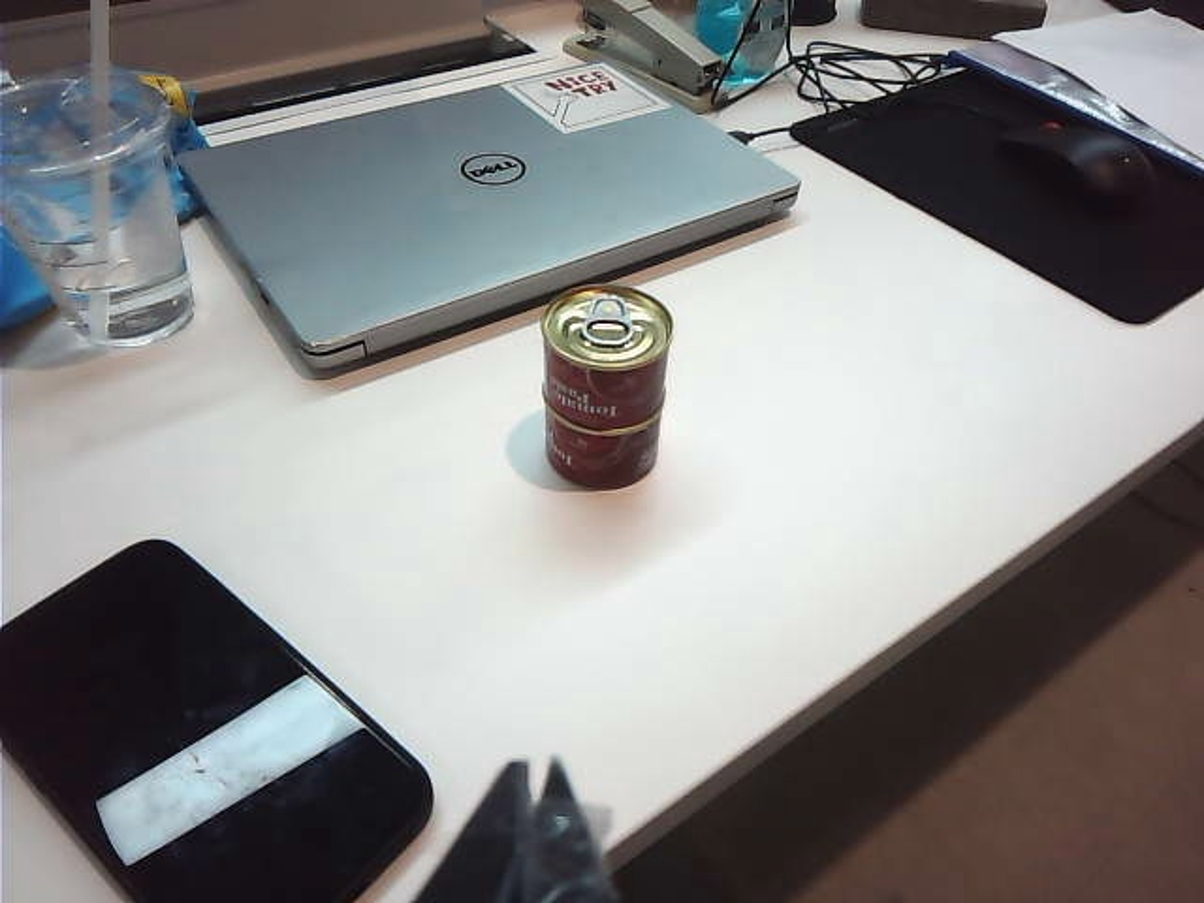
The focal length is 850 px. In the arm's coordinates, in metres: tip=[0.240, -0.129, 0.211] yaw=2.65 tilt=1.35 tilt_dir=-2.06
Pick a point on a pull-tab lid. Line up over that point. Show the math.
Pull-tab lid: pixel (608, 328)
Spot straight below the gripper: below the picture
Error right in the picture: about 0.002 m
Error up in the picture: about 0.251 m
Picture right, in the arm's axes = (cos(yaw), sin(yaw)) = (cos(2.65), sin(2.65)) = (-0.882, 0.472)
Picture up, in the arm's axes = (-sin(yaw), cos(yaw)) = (-0.472, -0.882)
Move = error right * picture right + error up * picture up = 0.002 * (-0.882, 0.472) + 0.251 * (-0.472, -0.882) = (-0.120, -0.220) m
Goal = tip + move = (0.240, -0.129) + (-0.120, -0.220) = (0.120, -0.349) m
Distance to move = sqrt((-0.120)^2 + (-0.220)^2) = 0.251 m
Lined up before moving (within 0.02 m)? 0.251 >= 0.02, so no
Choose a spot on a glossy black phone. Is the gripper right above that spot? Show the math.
Glossy black phone: pixel (198, 753)
Spot straight below the gripper: below the picture
Error right in the picture: about -0.128 m
Error up in the picture: about 0.097 m
Picture right, in the arm's axes = (cos(yaw), sin(yaw)) = (cos(2.65), sin(2.65)) = (-0.882, 0.472)
Picture up, in the arm's axes = (-sin(yaw), cos(yaw)) = (-0.472, -0.882)
Move = error right * picture right + error up * picture up = -0.128 * (-0.882, 0.472) + 0.097 * (-0.472, -0.882) = (0.067, -0.146) m
Goal = tip + move = (0.240, -0.129) + (0.067, -0.146) = (0.307, -0.275) m
Distance to move = sqrt(0.067^2 + (-0.146)^2) = 0.161 m
Lined up (within 0.02 m)? 0.161 >= 0.02, so no
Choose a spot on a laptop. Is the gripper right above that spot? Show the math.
Laptop: pixel (386, 230)
Spot straight below the gripper: below the picture
Error right in the picture: about -0.127 m
Error up in the picture: about 0.397 m
Picture right, in the arm's axes = (cos(yaw), sin(yaw)) = (cos(2.65), sin(2.65)) = (-0.882, 0.472)
Picture up, in the arm's axes = (-sin(yaw), cos(yaw)) = (-0.472, -0.882)
Move = error right * picture right + error up * picture up = -0.127 * (-0.882, 0.472) + 0.397 * (-0.472, -0.882) = (-0.075, -0.410) m
Goal = tip + move = (0.240, -0.129) + (-0.075, -0.410) = (0.165, -0.539) m
Distance to move = sqrt((-0.075)^2 + (-0.410)^2) = 0.417 m
Lined up (within 0.02 m)? 0.417 >= 0.02, so no
